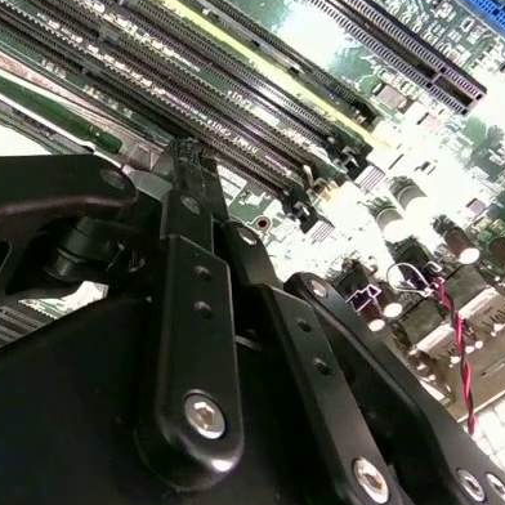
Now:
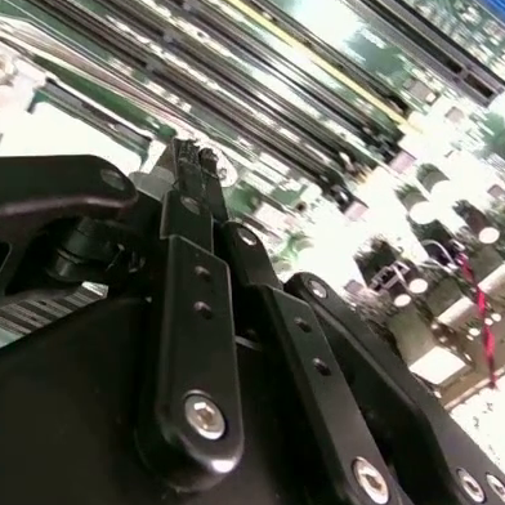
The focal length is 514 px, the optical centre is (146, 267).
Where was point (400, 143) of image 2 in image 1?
[367, 155]
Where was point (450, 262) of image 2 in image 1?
[426, 286]
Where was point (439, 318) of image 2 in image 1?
[417, 345]
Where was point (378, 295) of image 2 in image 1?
hidden
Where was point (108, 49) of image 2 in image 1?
[39, 51]
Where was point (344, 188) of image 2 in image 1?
[307, 204]
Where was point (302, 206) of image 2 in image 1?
[264, 222]
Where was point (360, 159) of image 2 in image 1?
[323, 172]
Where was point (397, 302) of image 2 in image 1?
[371, 326]
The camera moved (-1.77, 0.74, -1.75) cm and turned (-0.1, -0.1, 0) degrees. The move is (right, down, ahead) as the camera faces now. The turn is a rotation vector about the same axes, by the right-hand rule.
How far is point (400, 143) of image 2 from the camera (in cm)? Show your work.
Same point in image 1: (367, 155)
Lens distortion: small
Without the rotation = (367, 155) rotated by (0.1, 0.1, 0) degrees = (368, 154)
Shift in x = 368 − 400 = -32 px
Pixels from centre = 368 − 146 = 222 px
Depth = (focal length × move right − pixels from centre × move ahead) / shift = (514 × (-1.77) − 222 × (-1.75)) / (-32) = (-909.78 − (-388.5)) / (-32) = -521.28 / (-32) = 16.3 cm
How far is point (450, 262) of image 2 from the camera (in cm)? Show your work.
Same point in image 1: (426, 286)
Lens distortion: small
Without the rotation = (426, 286) rotated by (0.1, 0.1, 0) degrees = (427, 285)
Shift in x = 427 − 450 = -23 px
Pixels from centre = 427 − 146 = 281 px
Depth = (focal length × move right − pixels from centre × move ahead) / shift = (514 × (-1.77) − 281 × (-1.75)) / (-23) = (-909.78 − (-491.75)) / (-23) = -418.03 / (-23) = 18.2 cm
